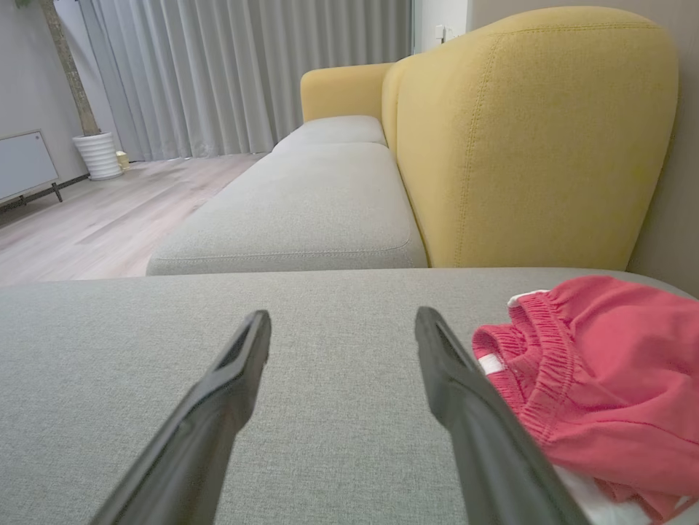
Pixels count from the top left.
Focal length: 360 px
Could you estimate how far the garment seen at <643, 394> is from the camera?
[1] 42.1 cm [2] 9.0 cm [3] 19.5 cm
3
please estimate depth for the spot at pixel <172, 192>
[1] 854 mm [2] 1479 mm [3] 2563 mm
3
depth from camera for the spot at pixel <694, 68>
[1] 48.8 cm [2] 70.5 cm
1
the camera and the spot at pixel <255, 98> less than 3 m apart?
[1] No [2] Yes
1
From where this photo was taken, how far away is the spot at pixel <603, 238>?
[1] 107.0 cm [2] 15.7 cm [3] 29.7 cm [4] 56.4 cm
4
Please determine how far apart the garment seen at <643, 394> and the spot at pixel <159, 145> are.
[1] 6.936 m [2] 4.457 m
2
